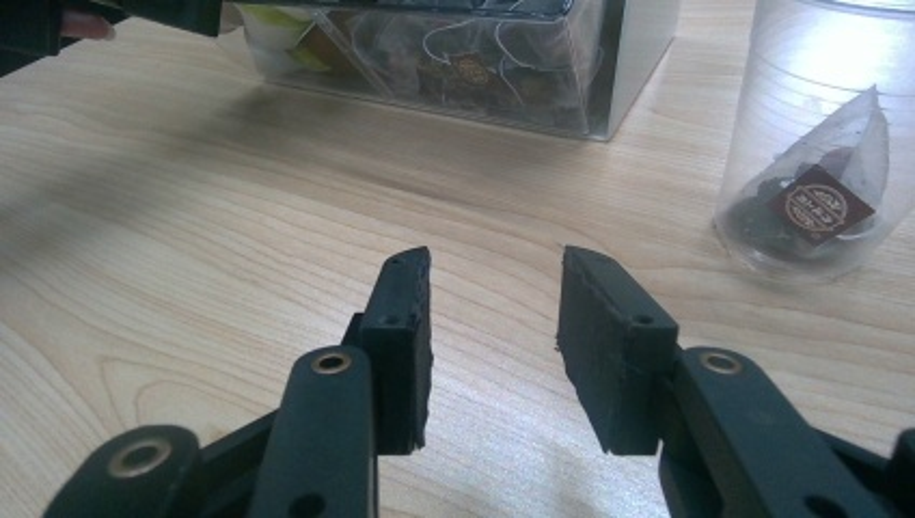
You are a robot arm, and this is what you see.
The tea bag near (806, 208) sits 14.3 cm from the camera.
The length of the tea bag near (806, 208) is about 5.1 cm.
